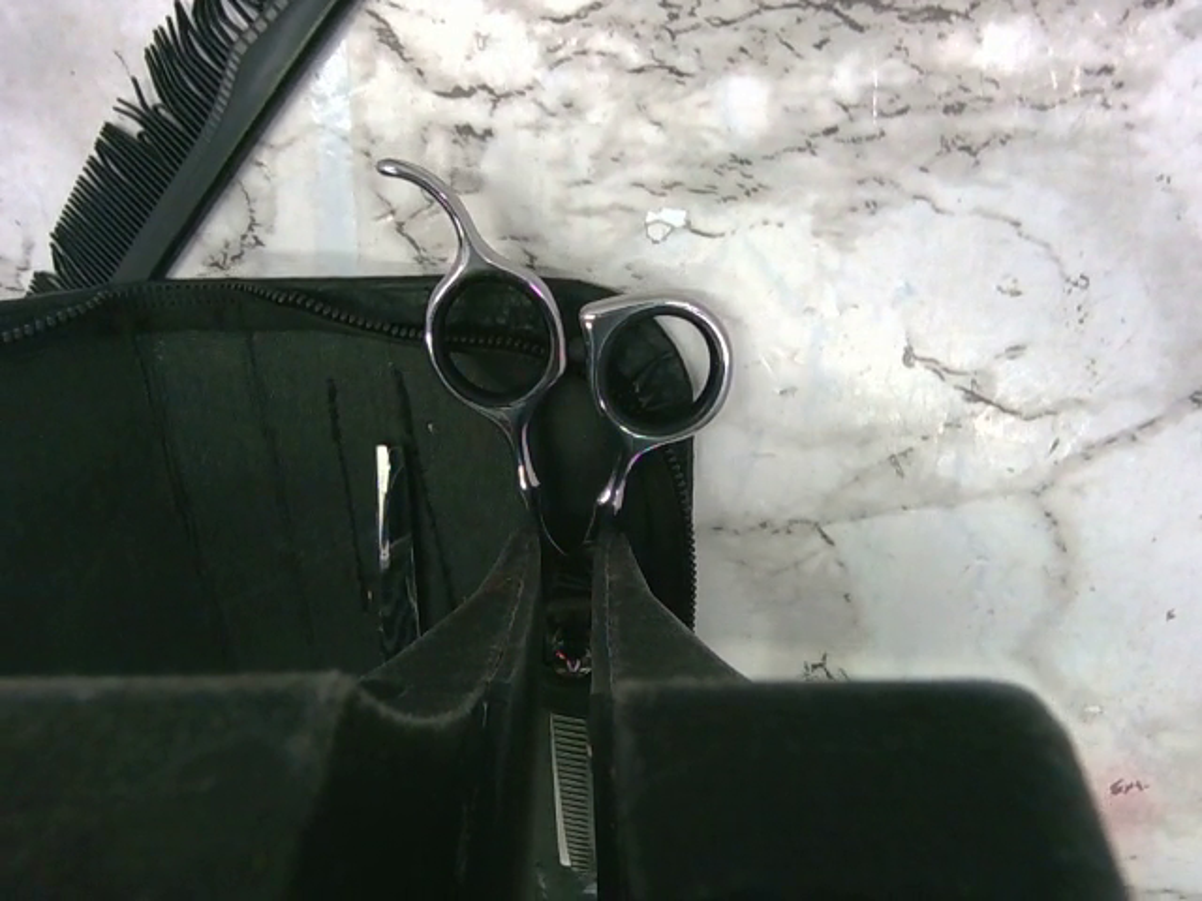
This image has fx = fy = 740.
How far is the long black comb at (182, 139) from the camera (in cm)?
13.8
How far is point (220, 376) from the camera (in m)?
0.15
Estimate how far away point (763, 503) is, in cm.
14.8
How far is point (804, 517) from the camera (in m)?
0.15
